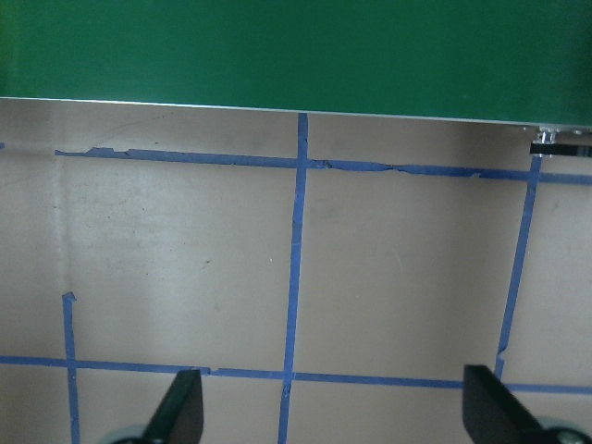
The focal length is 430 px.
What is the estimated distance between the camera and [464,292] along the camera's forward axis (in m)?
0.47

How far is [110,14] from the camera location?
0.34 m

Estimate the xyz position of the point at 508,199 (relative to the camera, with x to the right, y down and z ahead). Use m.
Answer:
(0.216, -0.023, 0.443)

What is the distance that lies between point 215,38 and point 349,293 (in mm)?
284

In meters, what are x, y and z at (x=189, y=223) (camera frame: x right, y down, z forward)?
(-0.116, 0.002, 0.448)

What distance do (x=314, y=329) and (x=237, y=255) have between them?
12.0cm

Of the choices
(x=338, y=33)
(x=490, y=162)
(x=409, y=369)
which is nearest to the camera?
(x=338, y=33)

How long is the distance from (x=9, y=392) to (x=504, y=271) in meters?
0.58

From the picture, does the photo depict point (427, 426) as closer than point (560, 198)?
No

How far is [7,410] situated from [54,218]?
24.5 centimetres

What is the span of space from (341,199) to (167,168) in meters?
0.18

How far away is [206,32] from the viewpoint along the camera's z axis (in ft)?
1.13

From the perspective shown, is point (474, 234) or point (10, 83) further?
point (474, 234)

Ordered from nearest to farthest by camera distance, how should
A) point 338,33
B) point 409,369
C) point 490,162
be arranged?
point 338,33 < point 490,162 < point 409,369

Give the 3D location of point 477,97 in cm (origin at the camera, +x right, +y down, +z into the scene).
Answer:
(14.7, -10.2, 35.2)

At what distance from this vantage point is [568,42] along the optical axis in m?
0.35

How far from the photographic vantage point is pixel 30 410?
49.8 cm

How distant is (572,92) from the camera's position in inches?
13.93

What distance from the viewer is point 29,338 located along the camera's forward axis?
1.566ft

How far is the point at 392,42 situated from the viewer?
34.6 centimetres

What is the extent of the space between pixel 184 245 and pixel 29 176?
0.17m

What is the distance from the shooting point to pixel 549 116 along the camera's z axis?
355mm

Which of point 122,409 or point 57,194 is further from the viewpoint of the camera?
point 122,409
